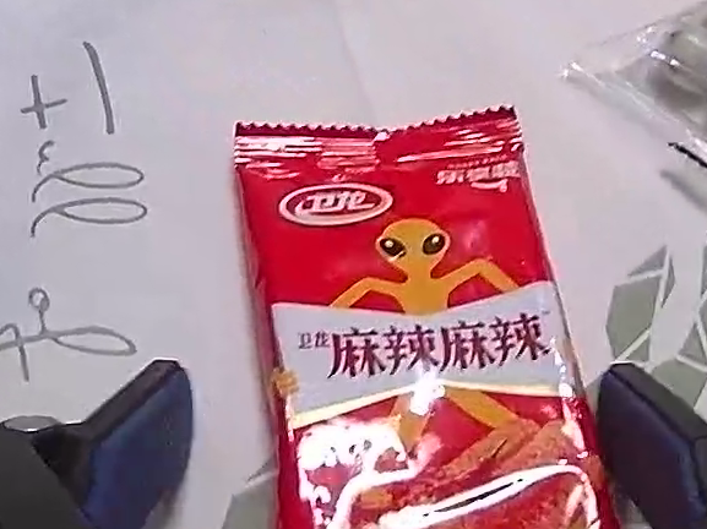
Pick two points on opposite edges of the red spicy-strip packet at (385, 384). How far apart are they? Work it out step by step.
Actual size ≈ 5.4 cm
Edge pixels: (268, 395), (577, 368)
Apparent size = √((577 - 268)² + (395 - 368)²) = 310 px
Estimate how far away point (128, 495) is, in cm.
11.8
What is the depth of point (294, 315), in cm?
16.5
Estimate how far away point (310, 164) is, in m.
0.190
